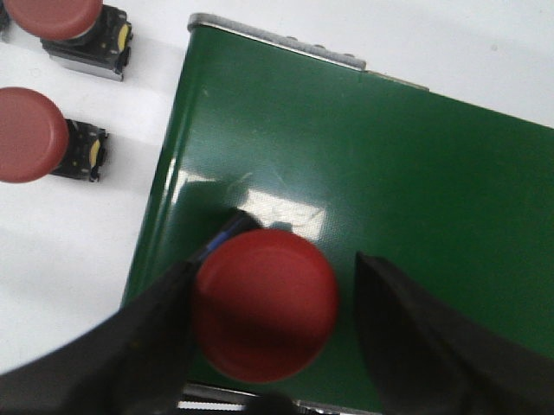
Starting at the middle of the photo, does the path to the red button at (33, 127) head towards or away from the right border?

away from

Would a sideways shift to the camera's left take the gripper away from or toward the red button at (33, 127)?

toward

